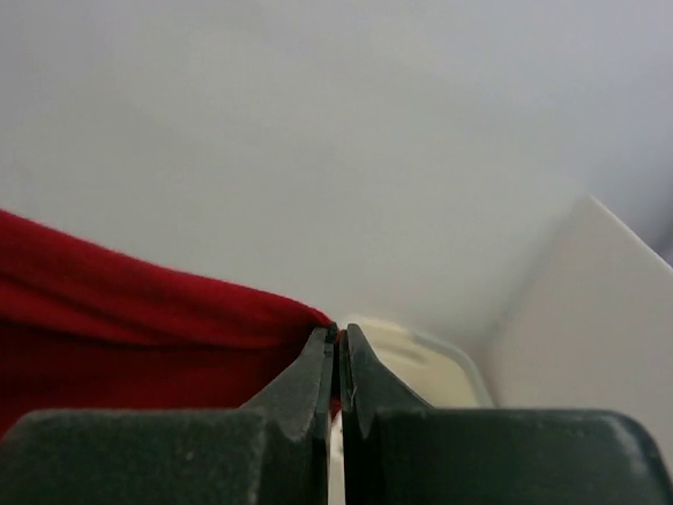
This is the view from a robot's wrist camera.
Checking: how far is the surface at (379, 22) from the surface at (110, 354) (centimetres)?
~55.4 centimetres.
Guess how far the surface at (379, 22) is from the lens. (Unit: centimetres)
~59.5 centimetres.
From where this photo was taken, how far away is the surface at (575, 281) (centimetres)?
~68.0 centimetres.
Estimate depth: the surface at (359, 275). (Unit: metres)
~0.798 metres.
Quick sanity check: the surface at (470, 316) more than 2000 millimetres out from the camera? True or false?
False.
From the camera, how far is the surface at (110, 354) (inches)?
~7.2 inches.
